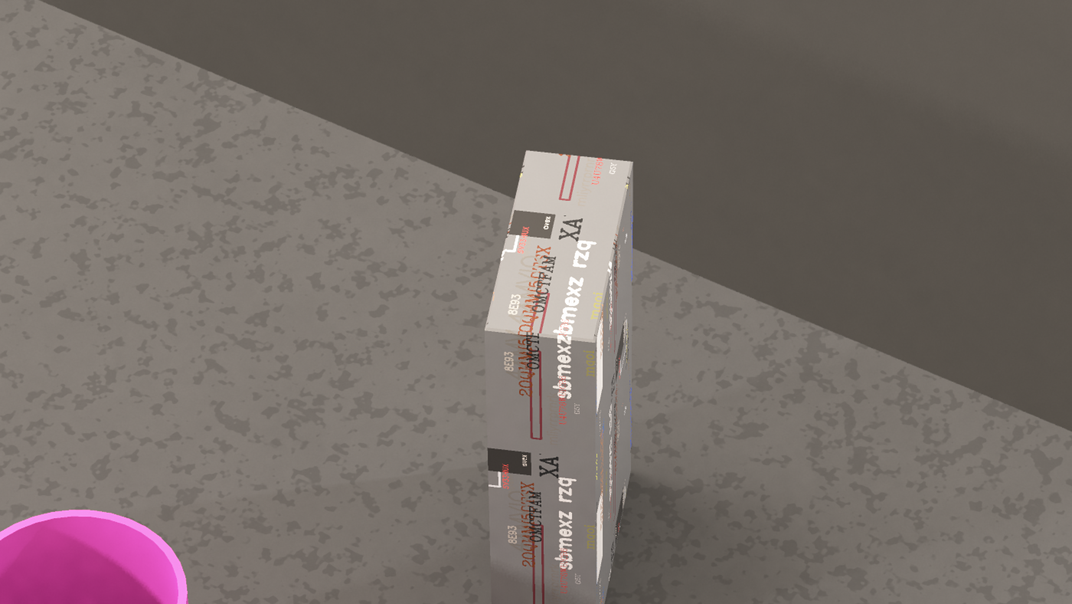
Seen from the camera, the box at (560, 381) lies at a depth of 1.69 metres.
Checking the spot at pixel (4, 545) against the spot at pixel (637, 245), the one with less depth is the spot at pixel (4, 545).
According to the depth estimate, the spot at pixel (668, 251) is 2.35 metres from the camera.
